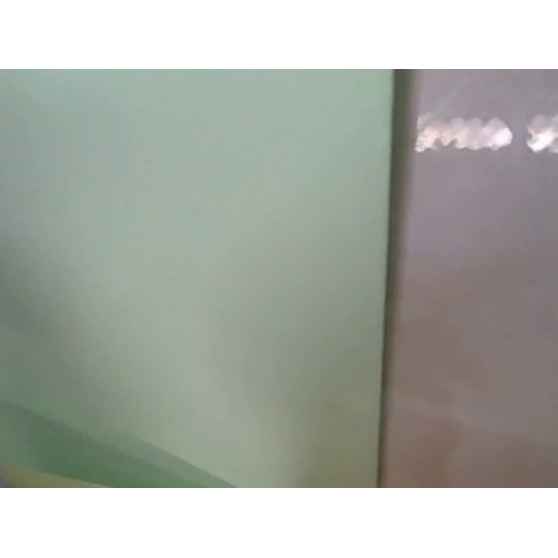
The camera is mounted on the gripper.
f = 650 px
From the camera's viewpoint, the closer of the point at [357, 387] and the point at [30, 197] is the point at [357, 387].
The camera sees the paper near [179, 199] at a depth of 3.3 inches.
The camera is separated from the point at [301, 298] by 2.9 inches.
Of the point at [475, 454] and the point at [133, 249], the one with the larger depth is the point at [133, 249].
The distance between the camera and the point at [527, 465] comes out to 2.4 inches.
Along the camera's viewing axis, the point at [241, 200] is 3.0 inches out.
